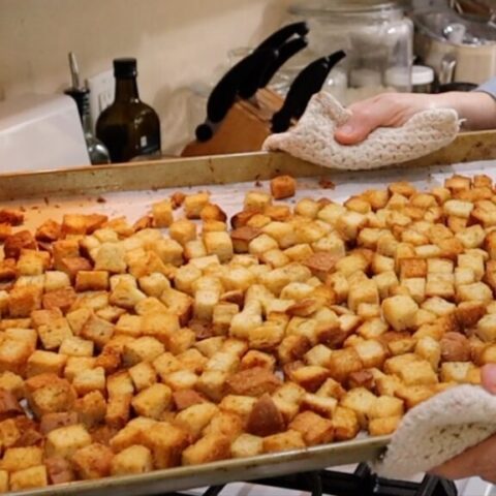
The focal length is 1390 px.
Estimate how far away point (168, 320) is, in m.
1.67
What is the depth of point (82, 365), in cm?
160.9
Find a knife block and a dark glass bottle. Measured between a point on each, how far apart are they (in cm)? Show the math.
Knife block: at (241, 127), depth ≈ 231.9 cm
Dark glass bottle: at (128, 118), depth ≈ 222.7 cm
Offset in the image plane ≈ 18.1 cm
Depth offset = 231.9 − 222.7 = 9.2 cm
Distance = √(offset in the image plane² + depth offset²) = √(18.1² + 9.2²) = 20.3 cm
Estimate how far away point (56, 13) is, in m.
2.18
